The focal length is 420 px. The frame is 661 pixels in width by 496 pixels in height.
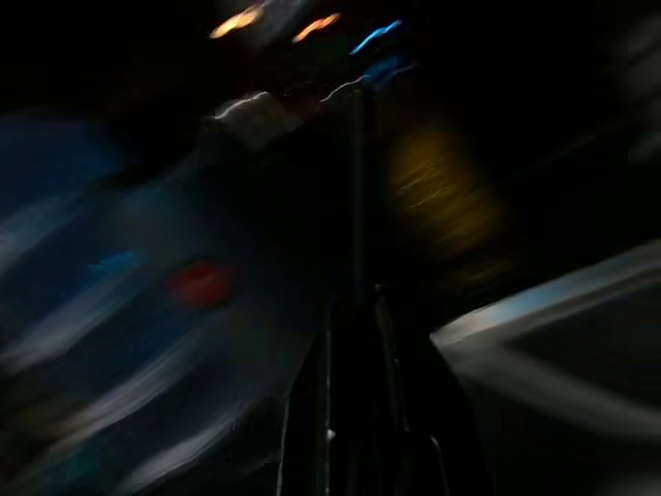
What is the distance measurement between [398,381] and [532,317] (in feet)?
0.999

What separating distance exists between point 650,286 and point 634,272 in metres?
0.014

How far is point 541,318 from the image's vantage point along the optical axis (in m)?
0.329

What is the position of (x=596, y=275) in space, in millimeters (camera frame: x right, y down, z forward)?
(205, 28, 316)

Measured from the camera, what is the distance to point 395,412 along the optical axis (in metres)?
0.067

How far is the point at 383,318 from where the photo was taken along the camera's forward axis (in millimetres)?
79

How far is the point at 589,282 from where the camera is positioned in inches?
12.51

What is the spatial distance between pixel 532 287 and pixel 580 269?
0.127 ft

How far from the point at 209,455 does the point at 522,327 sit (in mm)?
338

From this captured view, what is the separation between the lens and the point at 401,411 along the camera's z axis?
0.067 meters

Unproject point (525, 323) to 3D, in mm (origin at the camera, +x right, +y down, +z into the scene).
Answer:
(159, 69, 334)

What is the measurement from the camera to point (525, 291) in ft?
1.132

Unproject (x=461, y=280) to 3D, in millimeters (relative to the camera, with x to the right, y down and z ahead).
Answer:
(125, 40, 395)

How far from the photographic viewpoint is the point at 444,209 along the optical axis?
391 millimetres

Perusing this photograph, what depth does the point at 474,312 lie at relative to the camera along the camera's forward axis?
0.367m

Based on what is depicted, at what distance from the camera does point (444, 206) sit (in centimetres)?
39.0
